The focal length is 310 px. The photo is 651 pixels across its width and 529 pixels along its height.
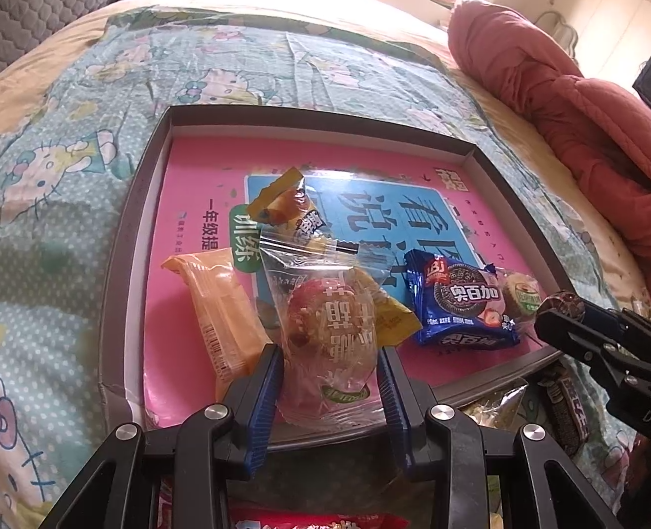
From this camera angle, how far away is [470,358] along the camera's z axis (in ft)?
0.525

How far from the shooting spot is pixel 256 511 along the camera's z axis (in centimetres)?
8.5

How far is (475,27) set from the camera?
1.731ft

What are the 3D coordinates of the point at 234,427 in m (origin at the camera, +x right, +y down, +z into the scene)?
(-0.025, 0.043, 0.072)

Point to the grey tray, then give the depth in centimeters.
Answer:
[114,281], 11.0 centimeters

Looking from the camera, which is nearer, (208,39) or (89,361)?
(89,361)

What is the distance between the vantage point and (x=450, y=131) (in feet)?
1.190

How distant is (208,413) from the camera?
2.93 inches

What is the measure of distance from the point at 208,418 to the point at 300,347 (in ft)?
0.145

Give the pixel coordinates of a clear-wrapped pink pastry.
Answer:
(327,331)

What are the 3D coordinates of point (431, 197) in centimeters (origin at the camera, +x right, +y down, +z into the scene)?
(9.0, -5.7, 24.8)

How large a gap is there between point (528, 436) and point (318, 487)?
90 mm

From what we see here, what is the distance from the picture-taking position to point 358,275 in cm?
13.3

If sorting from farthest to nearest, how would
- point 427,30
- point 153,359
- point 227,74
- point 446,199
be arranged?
1. point 427,30
2. point 227,74
3. point 446,199
4. point 153,359

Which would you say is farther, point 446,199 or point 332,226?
point 446,199

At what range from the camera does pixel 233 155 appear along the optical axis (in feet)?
0.690

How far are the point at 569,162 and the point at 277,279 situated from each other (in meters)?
0.737

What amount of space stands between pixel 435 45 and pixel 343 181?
90.0 cm

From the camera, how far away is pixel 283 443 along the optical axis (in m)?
0.092
